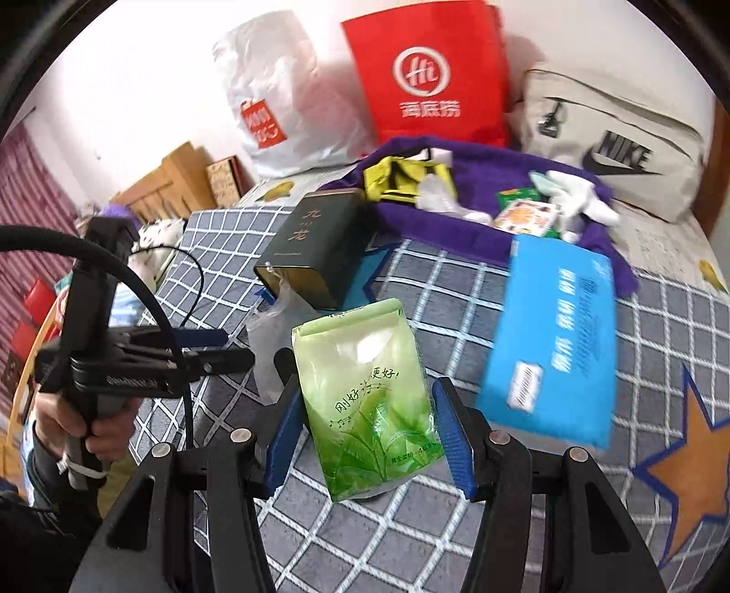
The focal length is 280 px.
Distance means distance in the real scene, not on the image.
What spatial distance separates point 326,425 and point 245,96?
507mm

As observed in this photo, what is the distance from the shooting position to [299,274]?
0.235m

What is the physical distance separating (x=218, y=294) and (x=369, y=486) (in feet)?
1.059

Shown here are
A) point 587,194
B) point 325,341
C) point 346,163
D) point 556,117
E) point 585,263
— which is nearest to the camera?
point 325,341

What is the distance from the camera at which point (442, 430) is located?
0.325 ft

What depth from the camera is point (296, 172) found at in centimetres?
48.2

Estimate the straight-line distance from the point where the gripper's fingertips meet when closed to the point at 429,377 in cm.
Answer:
9.0

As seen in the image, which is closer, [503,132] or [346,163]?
[503,132]

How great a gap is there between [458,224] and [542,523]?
25.8 centimetres

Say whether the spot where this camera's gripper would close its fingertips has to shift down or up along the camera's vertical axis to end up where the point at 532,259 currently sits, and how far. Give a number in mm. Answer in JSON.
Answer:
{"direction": "up", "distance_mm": 74}

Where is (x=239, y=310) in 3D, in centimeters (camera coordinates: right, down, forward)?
(-15.1, 0.1, 29.8)

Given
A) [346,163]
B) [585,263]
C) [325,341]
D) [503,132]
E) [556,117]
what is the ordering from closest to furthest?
[325,341], [585,263], [556,117], [503,132], [346,163]

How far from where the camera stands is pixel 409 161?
0.308 m

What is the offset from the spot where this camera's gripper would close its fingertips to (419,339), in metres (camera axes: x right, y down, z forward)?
(0.038, -0.012, 0.099)

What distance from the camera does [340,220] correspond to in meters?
0.255

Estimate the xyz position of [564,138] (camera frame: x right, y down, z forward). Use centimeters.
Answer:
(26.5, -23.5, 26.2)

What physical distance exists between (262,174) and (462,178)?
0.417 m

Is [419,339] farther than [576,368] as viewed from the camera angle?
Yes

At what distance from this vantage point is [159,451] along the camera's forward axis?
59mm

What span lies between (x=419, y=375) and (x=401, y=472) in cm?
4.2

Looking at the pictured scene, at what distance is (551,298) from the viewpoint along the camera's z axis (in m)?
0.154

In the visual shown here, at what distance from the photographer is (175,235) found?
1011mm

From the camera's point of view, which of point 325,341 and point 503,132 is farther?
point 503,132

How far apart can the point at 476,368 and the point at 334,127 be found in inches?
17.09

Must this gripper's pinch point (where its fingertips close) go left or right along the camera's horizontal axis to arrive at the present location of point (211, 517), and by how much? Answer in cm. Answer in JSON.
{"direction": "left", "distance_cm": 3.7}

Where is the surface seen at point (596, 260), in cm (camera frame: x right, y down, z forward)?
(17.1, -3.8, 16.0)

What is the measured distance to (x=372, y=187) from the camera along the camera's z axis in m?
0.283
